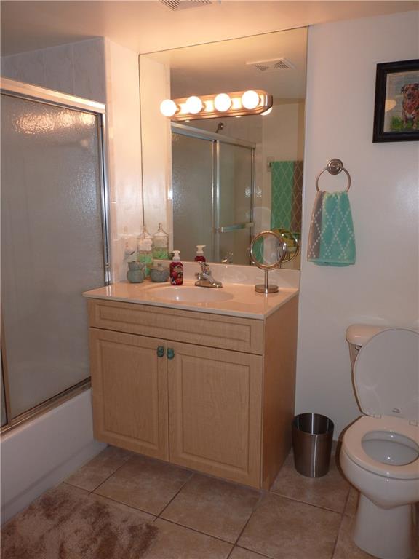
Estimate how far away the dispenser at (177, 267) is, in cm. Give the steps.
Edges: (176, 250), (176, 285)
Real span ≈ 18.4 cm
Span in the image = 285 - 250 = 35 px
Focal length ≈ 440 px
Distance = focal length · real span / span in the image = 440 · 18.4 / 35 = 231.3 cm
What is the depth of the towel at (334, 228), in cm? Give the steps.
Edges: (331, 192), (331, 266)
Real span ≈ 34.0 cm
Span in the image = 266 - 192 = 74 px
Distance = focal length · real span / span in the image = 440 · 34.0 / 74 = 202.2 cm
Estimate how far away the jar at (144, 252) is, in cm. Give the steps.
Edges: (146, 228), (145, 277)
Real span ≈ 27.6 cm
Span in the image = √((146 - 145)² + (277 - 228)²) = 49 px
Distance = focal length · real span / span in the image = 440 · 27.6 / 49 = 247.8 cm
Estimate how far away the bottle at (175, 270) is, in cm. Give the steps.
Edges: (176, 250), (176, 285)
Real span ≈ 18.4 cm
Span in the image = 285 - 250 = 35 px
Distance = focal length · real span / span in the image = 440 · 18.4 / 35 = 231.3 cm
